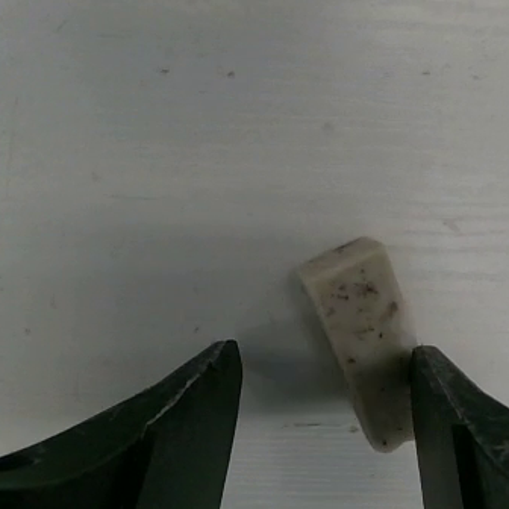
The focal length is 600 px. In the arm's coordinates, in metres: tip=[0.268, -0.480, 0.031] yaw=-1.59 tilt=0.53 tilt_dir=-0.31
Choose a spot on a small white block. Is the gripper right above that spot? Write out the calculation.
Small white block: pixel (359, 315)
Where the gripper would land: (319, 344)
Error right in the image ≈ 0.008 m
Error up in the image ≈ 0.015 m
Image right, in the arm's axes = (cos(yaw), sin(yaw)) = (cos(-1.59), sin(-1.59)) = (-0.019, -1.000)
Image up, in the arm's axes = (-sin(yaw), cos(yaw)) = (1.000, -0.019)
Move = error right × image right + error up × image up = 0.008 × (-0.019, -1.000) + 0.015 × (1.000, -0.019) = (0.015, -0.008) m
New position = tip + move = (0.268, -0.480) + (0.015, -0.008) = (0.283, -0.488) m
Length of the move = √(0.015² + (-0.008)²) = 0.017 m
Lined up (within 0.02 m)? 0.017 < 0.02, so yes
